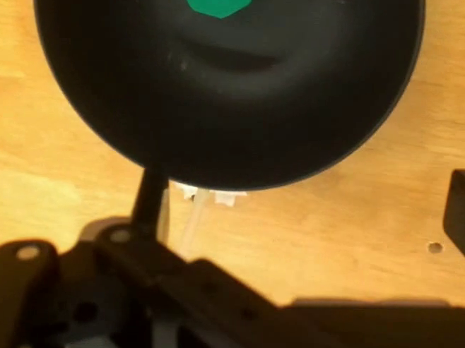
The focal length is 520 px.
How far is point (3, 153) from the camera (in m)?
0.38
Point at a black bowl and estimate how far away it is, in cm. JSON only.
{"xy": [236, 100], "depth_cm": 30.8}
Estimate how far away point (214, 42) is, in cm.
30.1
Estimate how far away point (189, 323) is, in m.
0.09
